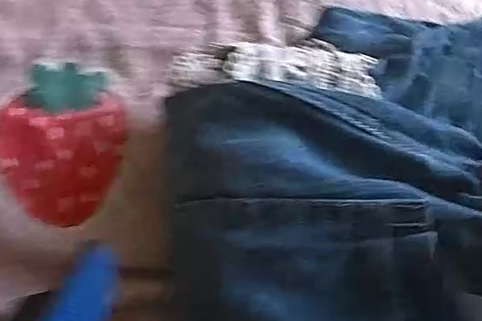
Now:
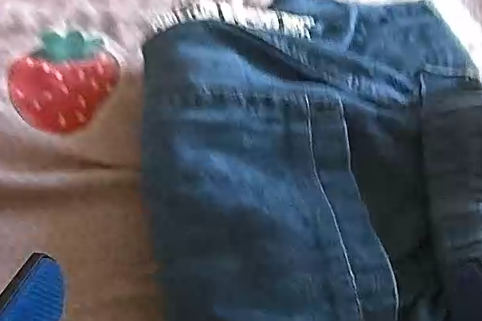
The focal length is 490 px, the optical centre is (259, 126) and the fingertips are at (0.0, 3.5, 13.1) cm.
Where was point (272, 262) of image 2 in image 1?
out of view
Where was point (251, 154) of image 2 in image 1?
[312, 286]
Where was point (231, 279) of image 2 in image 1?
out of view
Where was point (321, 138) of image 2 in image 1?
[401, 256]
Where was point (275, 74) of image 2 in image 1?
[334, 154]
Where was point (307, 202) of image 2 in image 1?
out of view
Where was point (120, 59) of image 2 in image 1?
[129, 101]
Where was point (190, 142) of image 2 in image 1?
[236, 276]
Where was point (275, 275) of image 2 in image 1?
out of view
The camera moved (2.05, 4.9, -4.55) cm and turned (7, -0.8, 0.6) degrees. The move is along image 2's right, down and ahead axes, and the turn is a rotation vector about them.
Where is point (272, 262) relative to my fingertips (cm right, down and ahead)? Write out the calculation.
Match in image 1: out of view, so can't triangulate
Depth by eye: about 14.4 cm
Right of the camera = (x - centre x) * depth / focal length = (272 - 259) * 14.4 / 490 = 0.4 cm
Down from the camera = (y - centre y) * depth / focal length = (262 - 126) * 14.4 / 490 = 4.0 cm
From the fingertips = (right, down, depth) - fingertips = (0.4, 4.0, 14.4) - (0.0, 3.5, 13.1) = (0.4, 0.5, 1.3) cm
Between the fingers? maybe
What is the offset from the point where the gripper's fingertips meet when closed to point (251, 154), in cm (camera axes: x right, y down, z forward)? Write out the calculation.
Match in image 1: (312, 286)
Lens distortion: small
Corrected for the turn = (312, 286) rotated by (-7, 0.8, -0.6) degrees = (324, 355)
Disparity in y = 355 - 154 = 201 px
Pixels from centre = 355 - 126 = 229 px
Depth = (focal length * move down - pixels from centre * move ahead) / disparity = (490 * 4.9 - 229 * (-4.55)) / 201 = (2401 - (-1041.95)) / 201 = 3442.95 / 201 = 17.1 cm
Right of the camera = (x - centre x) * depth / focal length = (251 - 259) * 17.1 / 490 = -0.3 cm
Down from the camera = (y - centre y) * depth / focal length = (154 - 126) * 17.1 / 490 = 1.0 cm
From the fingertips = (right, down, depth) - fingertips = (-0.3, 1.0, 17.1) - (0.0, 3.5, 13.1) = (-0.3, -2.5, 4.0) cm
Between the fingers? no
